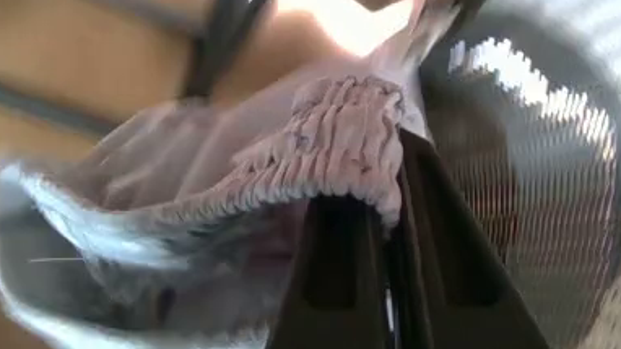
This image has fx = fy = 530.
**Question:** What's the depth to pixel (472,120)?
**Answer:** 63cm.

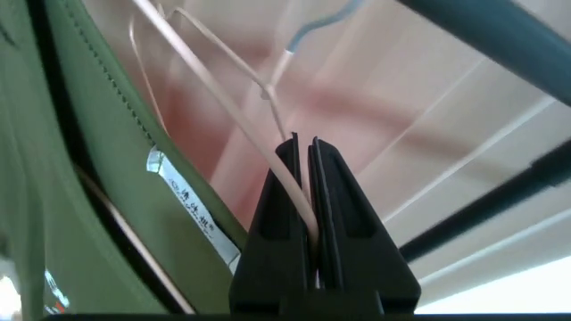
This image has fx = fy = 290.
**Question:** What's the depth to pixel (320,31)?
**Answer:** 35cm.

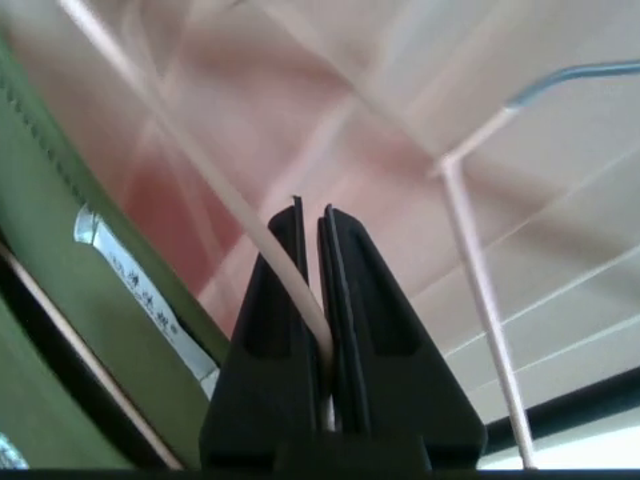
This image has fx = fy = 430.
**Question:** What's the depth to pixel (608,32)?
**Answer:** 32cm.

